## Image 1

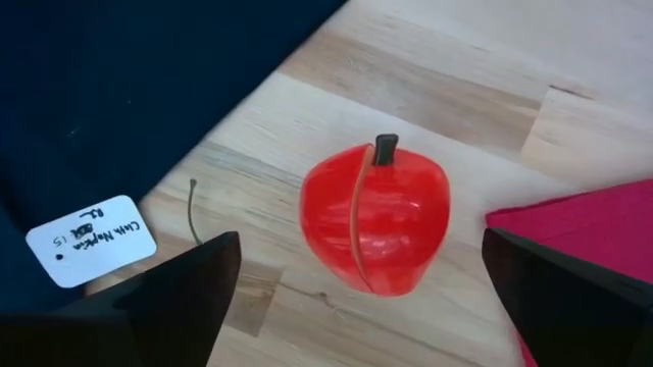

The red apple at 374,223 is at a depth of 11.1 cm.
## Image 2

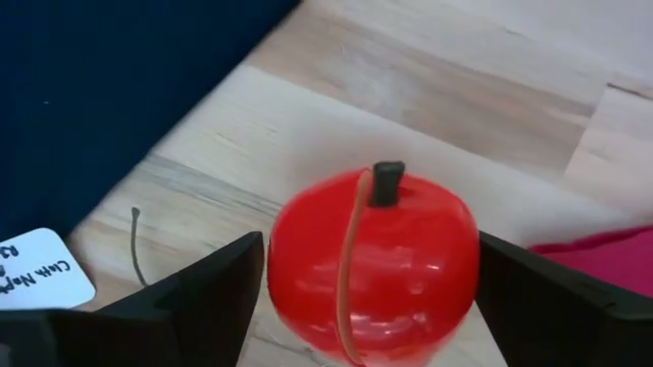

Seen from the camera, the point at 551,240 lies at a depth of 12.0 cm.
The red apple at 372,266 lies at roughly 7.7 cm from the camera.
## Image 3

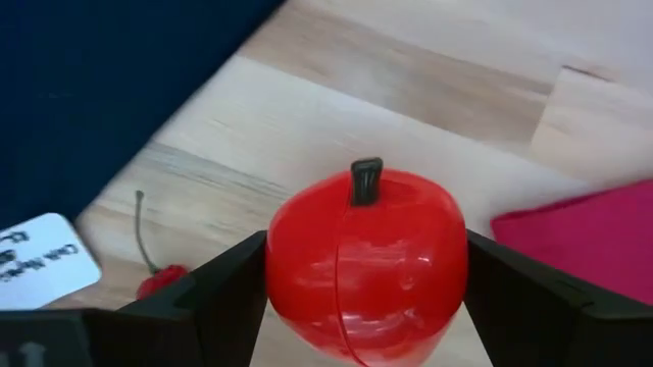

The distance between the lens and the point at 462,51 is 12.8 cm.
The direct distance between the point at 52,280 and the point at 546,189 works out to 20.9 cm.
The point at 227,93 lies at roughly 13.4 cm from the camera.
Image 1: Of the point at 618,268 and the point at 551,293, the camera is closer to the point at 551,293.
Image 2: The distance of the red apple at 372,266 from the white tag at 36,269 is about 13.7 cm.
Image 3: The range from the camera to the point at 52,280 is 13.9 cm.
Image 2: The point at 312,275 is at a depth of 8.0 cm.
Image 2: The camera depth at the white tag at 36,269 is 12.9 cm.
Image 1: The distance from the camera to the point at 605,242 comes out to 14.6 cm.
